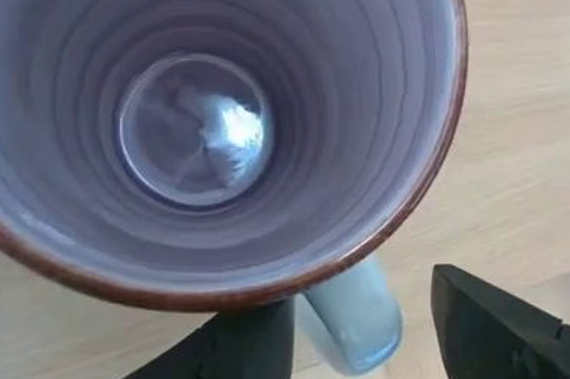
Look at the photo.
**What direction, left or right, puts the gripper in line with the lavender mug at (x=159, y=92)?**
left

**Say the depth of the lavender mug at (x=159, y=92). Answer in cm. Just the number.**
13.7

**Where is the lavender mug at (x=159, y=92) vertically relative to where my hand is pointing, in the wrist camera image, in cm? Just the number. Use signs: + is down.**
-3.6

